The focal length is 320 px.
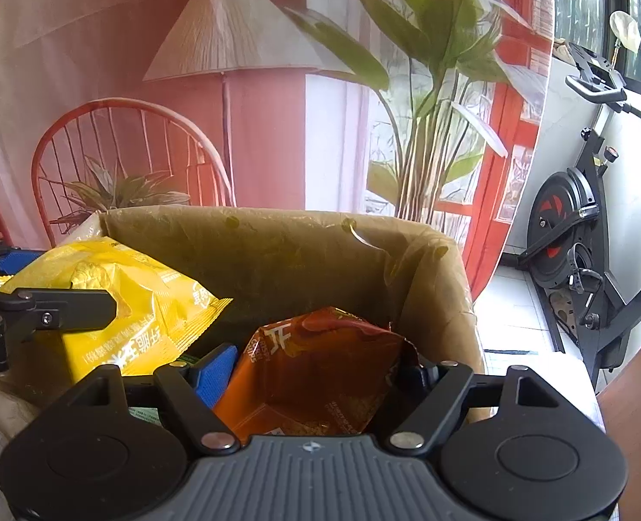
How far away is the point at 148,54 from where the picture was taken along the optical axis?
1.048 ft

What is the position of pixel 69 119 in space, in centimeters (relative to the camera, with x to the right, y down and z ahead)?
(-38.4, -22.3, 34.8)

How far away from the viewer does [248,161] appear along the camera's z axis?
0.44 meters

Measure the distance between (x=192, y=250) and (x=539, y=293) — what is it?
1.37 metres

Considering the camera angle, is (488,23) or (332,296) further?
(488,23)

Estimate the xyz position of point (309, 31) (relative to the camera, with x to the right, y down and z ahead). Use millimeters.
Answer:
(-11, -287, 329)

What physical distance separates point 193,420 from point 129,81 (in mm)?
461

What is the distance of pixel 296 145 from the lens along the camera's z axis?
0.43m

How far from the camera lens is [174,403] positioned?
2.59 inches

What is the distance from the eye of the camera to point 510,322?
1.06 meters

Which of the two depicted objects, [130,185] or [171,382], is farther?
[130,185]

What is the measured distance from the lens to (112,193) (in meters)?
0.44

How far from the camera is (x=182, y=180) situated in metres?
0.44

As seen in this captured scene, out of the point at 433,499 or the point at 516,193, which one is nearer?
the point at 433,499

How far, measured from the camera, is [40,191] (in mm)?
409

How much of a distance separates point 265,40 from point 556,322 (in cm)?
130.5

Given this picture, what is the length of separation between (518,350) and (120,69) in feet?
4.30
